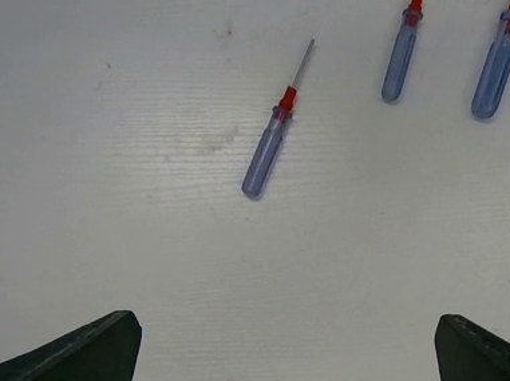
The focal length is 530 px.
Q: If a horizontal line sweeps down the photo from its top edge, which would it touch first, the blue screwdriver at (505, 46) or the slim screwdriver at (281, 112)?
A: The blue screwdriver
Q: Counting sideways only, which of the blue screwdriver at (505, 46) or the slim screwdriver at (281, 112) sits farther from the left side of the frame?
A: The blue screwdriver
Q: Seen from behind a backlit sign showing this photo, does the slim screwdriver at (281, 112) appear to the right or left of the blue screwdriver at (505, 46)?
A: Right
